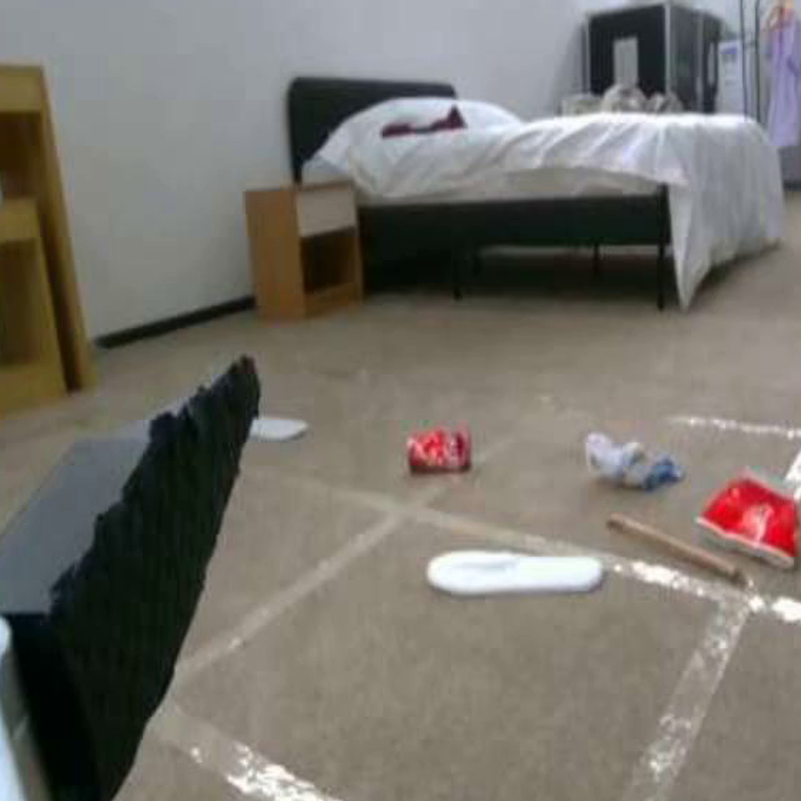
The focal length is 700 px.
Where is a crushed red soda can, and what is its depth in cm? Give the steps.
Location: (440, 451)
Edge pixels: (407, 451), (470, 451)
Size in pixels = 470 - 407 = 63 px
Physical size: about 13.4 cm
Depth = focal length * physical size / size in pixels = 700 * 13.4 / 63 = 148.9 cm
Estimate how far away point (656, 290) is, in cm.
295.3
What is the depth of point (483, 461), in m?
1.511
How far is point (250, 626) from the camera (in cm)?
103.5
